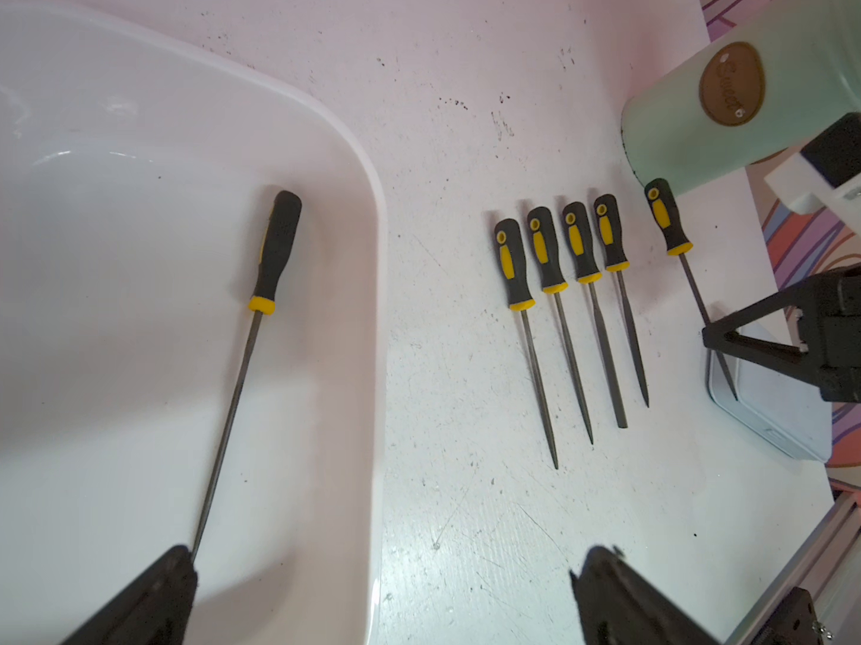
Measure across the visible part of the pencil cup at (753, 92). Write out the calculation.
Actual span ≈ 9.7 cm
Edge pixels: (726, 34), (780, 150)
Apparent span = √((780 - 726)² + (150 - 34)²) = 128 px
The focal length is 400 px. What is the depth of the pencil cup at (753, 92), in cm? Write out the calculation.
Distance from the camera = focal length · actual span / apparent span = 400 · 9.7 / 128 = 30.3 cm
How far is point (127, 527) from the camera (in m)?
0.175
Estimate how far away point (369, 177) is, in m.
0.176
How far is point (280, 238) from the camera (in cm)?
20.0
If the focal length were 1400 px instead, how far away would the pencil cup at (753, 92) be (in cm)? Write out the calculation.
Distance from the camera = focal length · actual span / apparent span = 1400 · 9.7 / 128 = 106.1 cm
